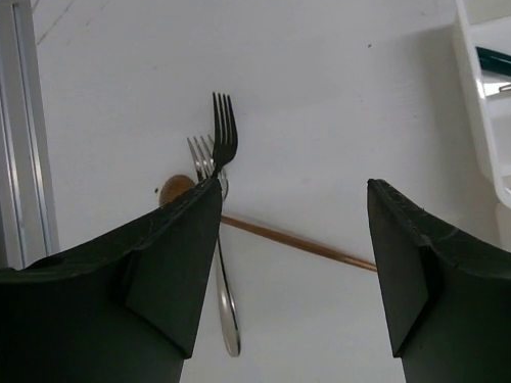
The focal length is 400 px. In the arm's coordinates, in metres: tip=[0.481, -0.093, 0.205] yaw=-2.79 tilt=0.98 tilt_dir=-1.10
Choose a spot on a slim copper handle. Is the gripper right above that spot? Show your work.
Slim copper handle: at (307, 245)
Spot straight below the gripper: (339, 180)
Error right in the picture: about -0.028 m
Error up in the picture: about -0.055 m
Picture right, in the arm's axes = (cos(yaw), sin(yaw)) = (cos(-2.79), sin(-2.79)) = (-0.939, -0.344)
Picture up, in the arm's axes = (-sin(yaw), cos(yaw)) = (0.344, -0.939)
Move = error right * picture right + error up * picture up = -0.028 * (-0.939, -0.344) + (-0.055) * (0.344, -0.939) = (0.007, 0.061) m
Goal = tip + move = (0.481, -0.093) + (0.007, 0.061) = (0.488, -0.032) m
Length of the move = sqrt(0.007^2 + 0.061^2) = 0.061 m
Lined up (within 0.02 m)? 0.061 >= 0.02, so no
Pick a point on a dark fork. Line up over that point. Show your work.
Dark fork: at (225, 148)
Spot straight below the gripper: (339, 180)
Error right in the picture: about -0.097 m
Error up in the picture: about 0.027 m
Picture right, in the arm's axes = (cos(yaw), sin(yaw)) = (cos(-2.79), sin(-2.79)) = (-0.939, -0.344)
Picture up, in the arm's axes = (-sin(yaw), cos(yaw)) = (0.344, -0.939)
Move = error right * picture right + error up * picture up = -0.097 * (-0.939, -0.344) + 0.027 * (0.344, -0.939) = (0.100, 0.008) m
Goal = tip + move = (0.481, -0.093) + (0.100, 0.008) = (0.581, -0.085) m
Length of the move = sqrt(0.100^2 + 0.008^2) = 0.100 m
Lined up before the move (within 0.02 m)? 0.100 >= 0.02, so no
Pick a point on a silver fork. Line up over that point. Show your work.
Silver fork: at (202, 157)
Spot straight below the gripper: (339, 180)
Error right in the picture: about -0.120 m
Error up in the picture: about 0.019 m
Picture right, in the arm's axes = (cos(yaw), sin(yaw)) = (cos(-2.79), sin(-2.79)) = (-0.939, -0.344)
Picture up, in the arm's axes = (-sin(yaw), cos(yaw)) = (0.344, -0.939)
Move = error right * picture right + error up * picture up = -0.120 * (-0.939, -0.344) + 0.019 * (0.344, -0.939) = (0.119, 0.023) m
Goal = tip + move = (0.481, -0.093) + (0.119, 0.023) = (0.600, -0.070) m
Length of the move = sqrt(0.119^2 + 0.023^2) = 0.121 m
Lined up before the move (within 0.02 m)? 0.121 >= 0.02, so no
